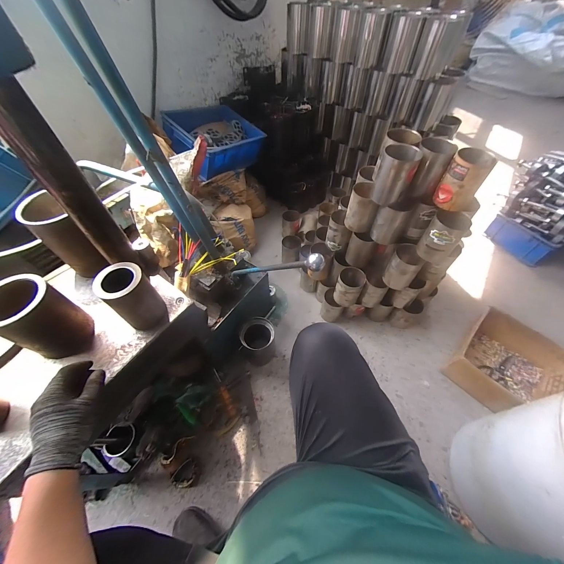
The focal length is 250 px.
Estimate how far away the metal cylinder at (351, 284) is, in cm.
92.8
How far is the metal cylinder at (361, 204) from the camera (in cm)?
80.9
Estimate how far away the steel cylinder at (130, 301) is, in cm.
54.0
